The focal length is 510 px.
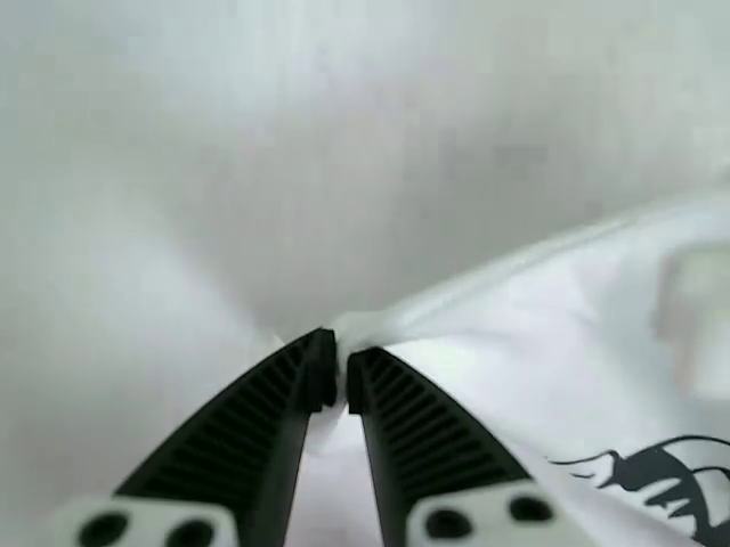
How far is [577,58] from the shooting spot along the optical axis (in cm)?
18.0

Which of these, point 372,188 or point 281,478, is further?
point 372,188

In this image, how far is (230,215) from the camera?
19.6cm

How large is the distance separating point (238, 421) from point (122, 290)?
0.13 m

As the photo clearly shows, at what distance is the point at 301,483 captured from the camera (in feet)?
0.71

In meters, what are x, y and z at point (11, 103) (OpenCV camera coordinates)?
(-0.129, -0.063, 0.189)

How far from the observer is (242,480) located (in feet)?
0.28

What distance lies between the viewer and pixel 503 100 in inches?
7.25

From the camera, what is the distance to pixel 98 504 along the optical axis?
75mm

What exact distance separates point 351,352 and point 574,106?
0.402 ft

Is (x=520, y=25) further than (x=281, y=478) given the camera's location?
Yes

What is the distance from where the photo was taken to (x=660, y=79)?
7.13 inches

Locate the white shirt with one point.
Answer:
(536, 353)

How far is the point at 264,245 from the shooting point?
0.650ft

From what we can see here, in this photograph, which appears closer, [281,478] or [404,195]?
[281,478]

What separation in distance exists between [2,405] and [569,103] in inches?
9.96

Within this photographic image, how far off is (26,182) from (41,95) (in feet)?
0.11

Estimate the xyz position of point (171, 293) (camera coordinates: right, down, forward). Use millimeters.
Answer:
(-76, 8, 203)
